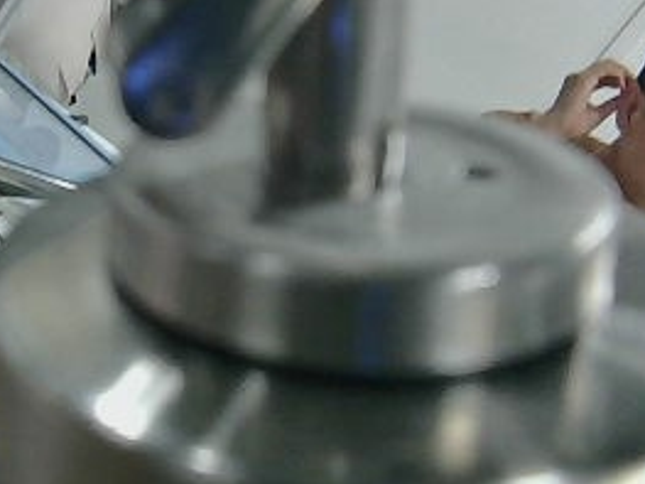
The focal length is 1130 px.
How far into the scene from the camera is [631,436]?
150 millimetres

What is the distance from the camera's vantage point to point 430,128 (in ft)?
0.62

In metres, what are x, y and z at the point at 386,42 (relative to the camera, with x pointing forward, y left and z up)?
(0.154, -0.008, 0.027)

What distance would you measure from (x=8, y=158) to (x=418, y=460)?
86.5cm

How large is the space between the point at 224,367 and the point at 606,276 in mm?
57

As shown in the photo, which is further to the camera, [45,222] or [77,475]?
[45,222]

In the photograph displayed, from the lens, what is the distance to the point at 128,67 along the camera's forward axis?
13.7cm

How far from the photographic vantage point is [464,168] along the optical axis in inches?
6.88

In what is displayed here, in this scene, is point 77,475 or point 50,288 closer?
point 77,475

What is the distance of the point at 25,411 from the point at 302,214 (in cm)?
4.6

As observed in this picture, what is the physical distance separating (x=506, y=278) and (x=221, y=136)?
51 millimetres

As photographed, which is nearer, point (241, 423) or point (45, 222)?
point (241, 423)

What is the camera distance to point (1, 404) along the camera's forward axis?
0.15 m

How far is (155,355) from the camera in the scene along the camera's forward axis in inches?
5.86

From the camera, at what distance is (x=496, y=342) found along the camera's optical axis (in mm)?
150

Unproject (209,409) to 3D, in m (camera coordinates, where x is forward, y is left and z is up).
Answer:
(0.141, 0.014, -0.021)

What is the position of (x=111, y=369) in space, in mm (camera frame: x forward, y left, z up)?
(147, 28, -17)

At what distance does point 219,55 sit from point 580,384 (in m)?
0.06

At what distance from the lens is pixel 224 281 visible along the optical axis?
145 millimetres

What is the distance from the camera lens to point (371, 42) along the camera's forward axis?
152mm

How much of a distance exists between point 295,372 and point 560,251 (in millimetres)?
39
